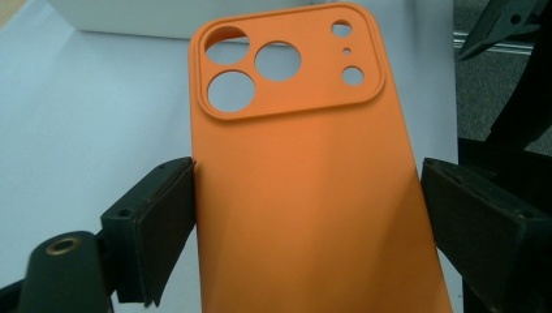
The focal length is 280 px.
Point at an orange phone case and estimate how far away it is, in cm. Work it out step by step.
Pixel: (306, 189)
Endpoints: (196, 170), (413, 156)
Apparent size = √((413 − 196)² + (170 − 156)²) = 217 px
True size ≈ 6.8 cm
Depth = focal length × true size / apparent size = 280 × 6.8 / 217 = 8.8 cm
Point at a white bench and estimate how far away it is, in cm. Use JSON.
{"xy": [85, 111], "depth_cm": 26.7}
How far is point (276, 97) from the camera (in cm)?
9.2
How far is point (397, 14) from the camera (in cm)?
28.4
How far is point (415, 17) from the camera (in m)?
0.28
